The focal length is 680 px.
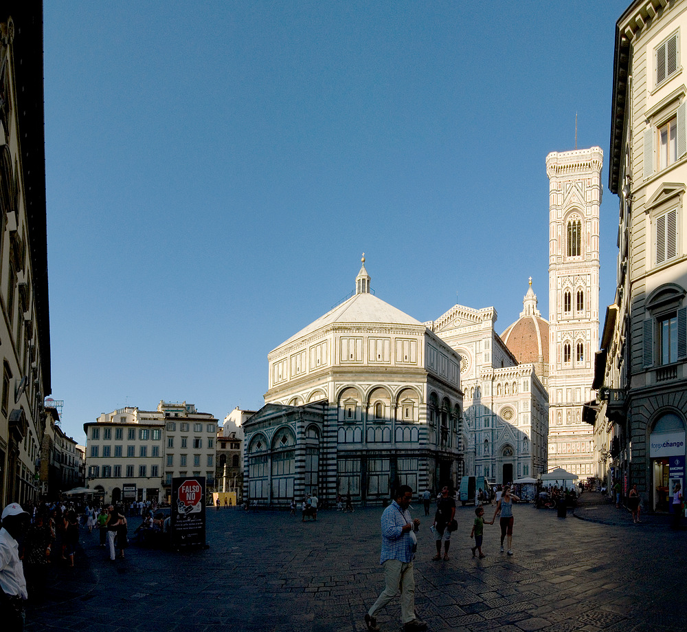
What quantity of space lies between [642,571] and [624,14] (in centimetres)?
2243

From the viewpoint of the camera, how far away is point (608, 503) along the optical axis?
129ft

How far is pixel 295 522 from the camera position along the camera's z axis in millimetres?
32719

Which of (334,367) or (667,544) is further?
(334,367)

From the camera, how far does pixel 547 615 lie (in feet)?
29.1

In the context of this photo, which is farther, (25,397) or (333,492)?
(333,492)

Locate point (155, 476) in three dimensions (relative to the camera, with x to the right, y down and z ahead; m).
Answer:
(-20.94, 17.84, 75.44)

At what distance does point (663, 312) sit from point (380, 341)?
28890 mm

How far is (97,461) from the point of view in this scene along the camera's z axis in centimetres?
7406

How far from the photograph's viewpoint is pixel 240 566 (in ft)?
50.5

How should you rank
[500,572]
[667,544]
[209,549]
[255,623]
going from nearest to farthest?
[255,623] → [500,572] → [667,544] → [209,549]

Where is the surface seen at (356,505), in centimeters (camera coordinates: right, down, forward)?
(89, 1334, 4759)

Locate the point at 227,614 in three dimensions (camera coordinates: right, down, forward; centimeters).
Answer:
(-170, 438, 994)

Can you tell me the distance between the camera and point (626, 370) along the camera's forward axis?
1238 inches

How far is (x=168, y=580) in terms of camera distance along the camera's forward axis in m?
13.5

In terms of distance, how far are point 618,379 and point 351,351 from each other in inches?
738

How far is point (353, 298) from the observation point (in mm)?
57500

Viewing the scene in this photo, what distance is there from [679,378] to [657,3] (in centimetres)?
1362

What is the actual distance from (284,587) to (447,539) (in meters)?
4.61

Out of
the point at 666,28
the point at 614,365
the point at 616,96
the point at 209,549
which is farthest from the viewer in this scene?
the point at 614,365

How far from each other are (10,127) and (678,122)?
68.8ft

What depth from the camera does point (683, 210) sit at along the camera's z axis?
2283 cm
